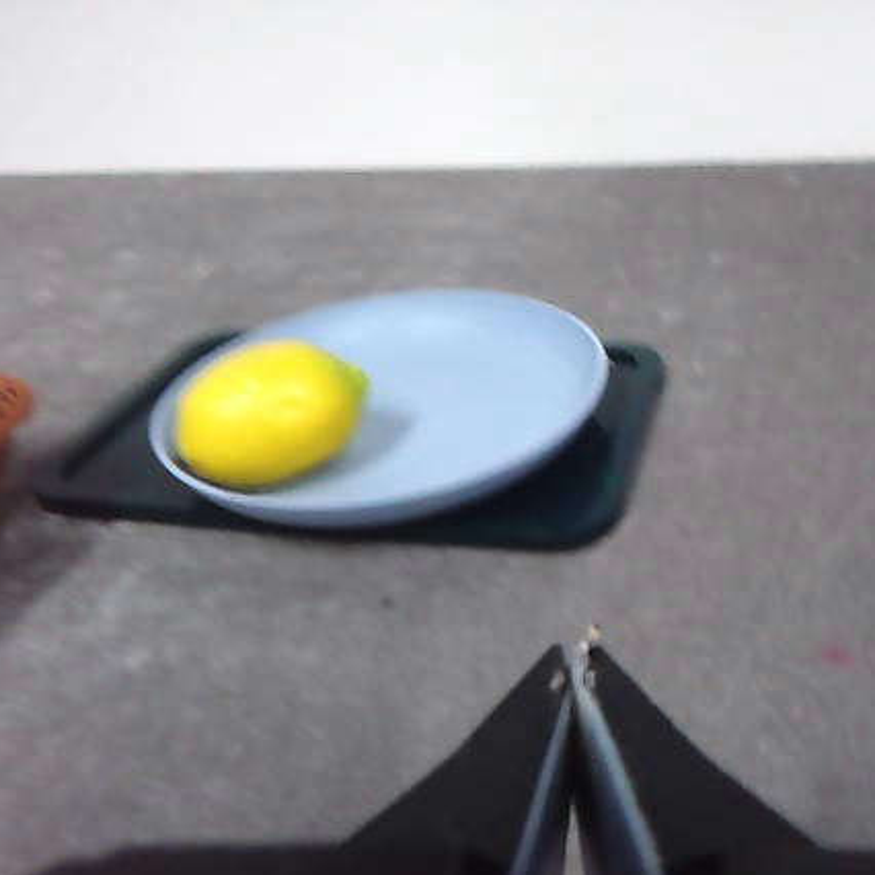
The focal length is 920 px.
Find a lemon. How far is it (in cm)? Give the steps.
Pixel: (274, 409)
Opposite edges: (179, 457), (357, 367)
Span in pixels = √((357 − 179)² + (457 − 367)²) = 199 px
Real span ≈ 7.9 cm
Distance from the camera = focal length × real span / span in pixels = 920 × 7.9 / 199 = 36.5 cm
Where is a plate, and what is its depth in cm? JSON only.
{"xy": [487, 378], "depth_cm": 45.1}
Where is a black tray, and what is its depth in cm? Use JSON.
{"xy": [109, 477], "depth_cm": 42.2}
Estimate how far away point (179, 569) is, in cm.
37.1
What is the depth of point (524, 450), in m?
0.40
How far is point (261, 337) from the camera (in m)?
0.47
